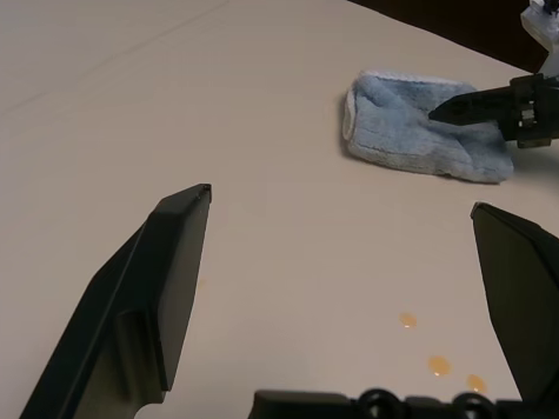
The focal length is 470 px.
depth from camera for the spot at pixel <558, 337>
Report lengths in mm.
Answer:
Looks like 84 millimetres.
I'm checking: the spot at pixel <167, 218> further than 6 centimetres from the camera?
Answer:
yes
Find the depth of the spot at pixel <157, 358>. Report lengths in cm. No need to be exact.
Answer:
Its depth is about 9 centimetres.
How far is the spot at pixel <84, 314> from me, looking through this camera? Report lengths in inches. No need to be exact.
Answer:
That's 3 inches.
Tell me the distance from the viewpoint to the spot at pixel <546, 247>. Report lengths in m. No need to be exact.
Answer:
0.09 metres, roughly.
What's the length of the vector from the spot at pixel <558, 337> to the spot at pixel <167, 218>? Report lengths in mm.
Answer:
Best guess: 81 millimetres.
